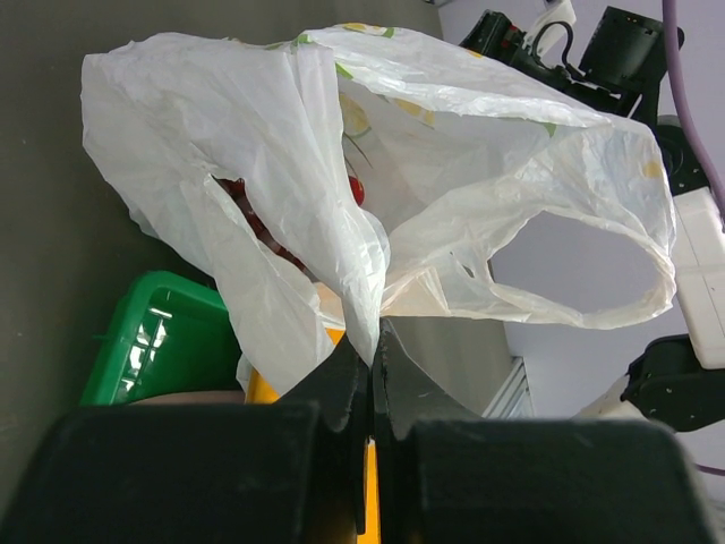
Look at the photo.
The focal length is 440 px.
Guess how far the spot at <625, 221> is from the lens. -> 271 mm
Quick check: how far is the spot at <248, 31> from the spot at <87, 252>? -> 273 mm
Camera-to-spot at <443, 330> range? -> 699 mm
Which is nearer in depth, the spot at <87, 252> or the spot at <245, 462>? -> The spot at <245, 462>
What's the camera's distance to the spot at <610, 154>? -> 275 mm
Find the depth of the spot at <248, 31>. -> 441 mm
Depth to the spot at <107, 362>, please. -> 274 mm
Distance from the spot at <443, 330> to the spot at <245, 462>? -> 684 mm
